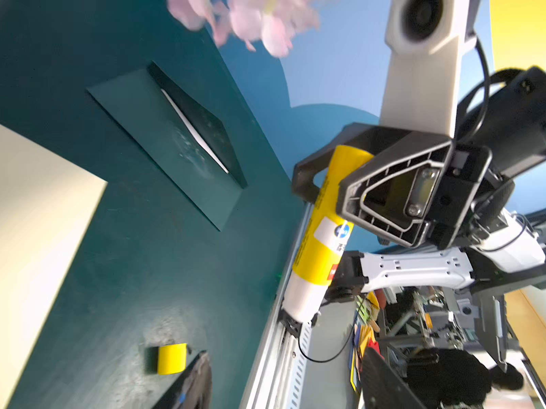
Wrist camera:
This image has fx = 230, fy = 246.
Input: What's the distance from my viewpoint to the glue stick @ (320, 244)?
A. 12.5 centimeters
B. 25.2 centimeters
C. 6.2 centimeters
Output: A
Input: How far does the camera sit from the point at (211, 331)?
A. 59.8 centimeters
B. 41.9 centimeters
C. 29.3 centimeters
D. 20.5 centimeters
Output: C
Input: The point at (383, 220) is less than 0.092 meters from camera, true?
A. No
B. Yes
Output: A
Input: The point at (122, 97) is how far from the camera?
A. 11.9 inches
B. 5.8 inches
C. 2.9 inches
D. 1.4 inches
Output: A
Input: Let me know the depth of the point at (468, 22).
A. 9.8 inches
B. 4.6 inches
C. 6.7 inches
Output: B
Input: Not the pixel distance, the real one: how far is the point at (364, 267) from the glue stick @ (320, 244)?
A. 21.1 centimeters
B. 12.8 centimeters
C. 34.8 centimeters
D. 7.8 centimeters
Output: C
